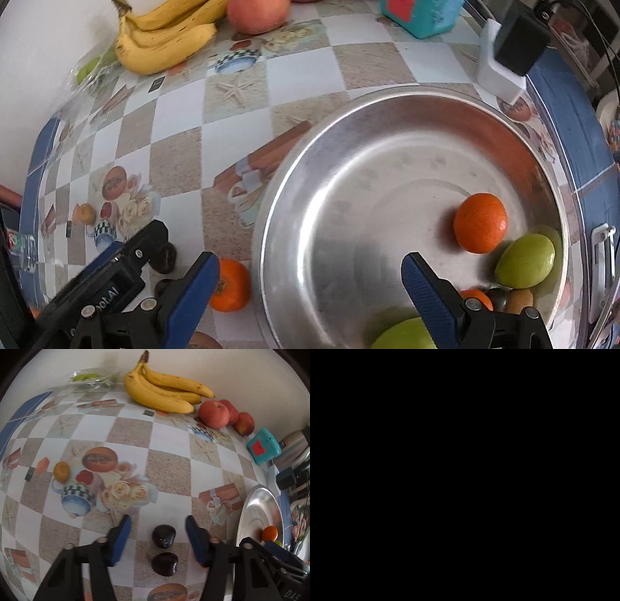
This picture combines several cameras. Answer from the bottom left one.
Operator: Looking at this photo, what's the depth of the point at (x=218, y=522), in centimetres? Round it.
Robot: About 15cm.
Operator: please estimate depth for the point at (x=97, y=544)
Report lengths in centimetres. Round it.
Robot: About 7cm.
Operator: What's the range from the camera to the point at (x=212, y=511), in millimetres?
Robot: About 158mm.
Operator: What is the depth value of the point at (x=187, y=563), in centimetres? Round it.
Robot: About 12cm.
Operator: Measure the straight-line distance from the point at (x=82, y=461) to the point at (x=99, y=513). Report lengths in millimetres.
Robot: About 78mm.
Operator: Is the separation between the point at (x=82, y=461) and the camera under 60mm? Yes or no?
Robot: No.
